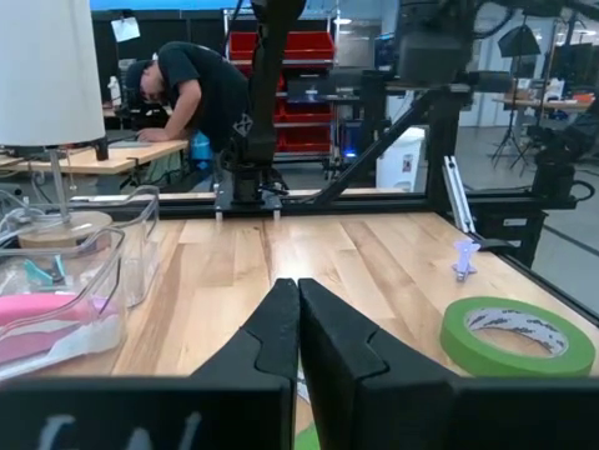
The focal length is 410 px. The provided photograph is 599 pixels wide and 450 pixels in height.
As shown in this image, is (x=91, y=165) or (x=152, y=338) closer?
(x=152, y=338)

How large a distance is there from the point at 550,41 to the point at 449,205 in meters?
4.29

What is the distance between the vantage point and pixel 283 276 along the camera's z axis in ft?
1.80

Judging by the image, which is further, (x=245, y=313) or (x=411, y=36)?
(x=245, y=313)

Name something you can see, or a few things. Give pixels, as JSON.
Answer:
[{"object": "person", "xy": [187, 85]}]

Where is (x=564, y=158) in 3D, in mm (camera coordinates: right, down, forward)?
(493, -125, 799)

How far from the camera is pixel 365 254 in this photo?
62.3 cm

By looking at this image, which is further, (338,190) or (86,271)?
(338,190)

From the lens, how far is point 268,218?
0.79 m

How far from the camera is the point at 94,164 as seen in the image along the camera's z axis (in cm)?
172.8

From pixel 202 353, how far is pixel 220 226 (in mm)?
376

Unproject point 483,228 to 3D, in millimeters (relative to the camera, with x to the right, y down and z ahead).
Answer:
(362, 6, 834)

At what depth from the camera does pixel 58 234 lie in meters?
0.60

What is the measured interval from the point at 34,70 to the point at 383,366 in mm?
616

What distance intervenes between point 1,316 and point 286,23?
530 millimetres

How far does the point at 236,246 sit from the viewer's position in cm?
64.6

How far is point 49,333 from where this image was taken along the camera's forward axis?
340 mm

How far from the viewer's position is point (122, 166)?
5.740 ft
